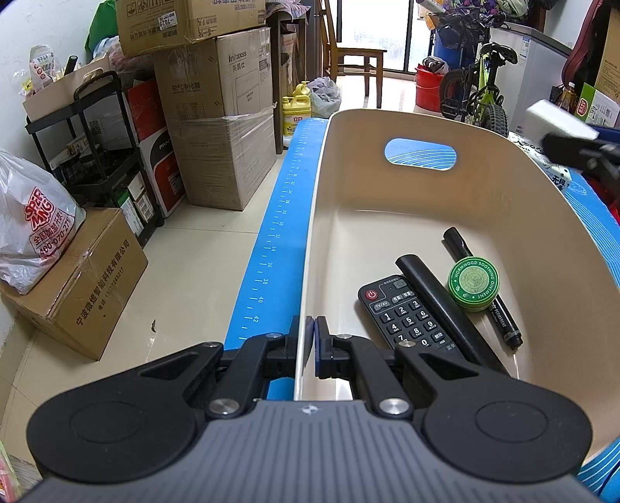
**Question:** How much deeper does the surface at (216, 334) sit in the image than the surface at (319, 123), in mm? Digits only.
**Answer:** 214

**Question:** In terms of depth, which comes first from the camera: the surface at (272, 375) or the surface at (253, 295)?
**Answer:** surface at (272, 375)

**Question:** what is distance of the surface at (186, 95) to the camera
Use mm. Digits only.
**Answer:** 713

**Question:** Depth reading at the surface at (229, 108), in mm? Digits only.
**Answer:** 756

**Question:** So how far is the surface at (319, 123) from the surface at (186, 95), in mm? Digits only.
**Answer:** 500

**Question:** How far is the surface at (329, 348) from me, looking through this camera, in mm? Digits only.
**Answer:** 96

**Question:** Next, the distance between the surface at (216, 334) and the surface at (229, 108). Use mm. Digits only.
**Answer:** 646

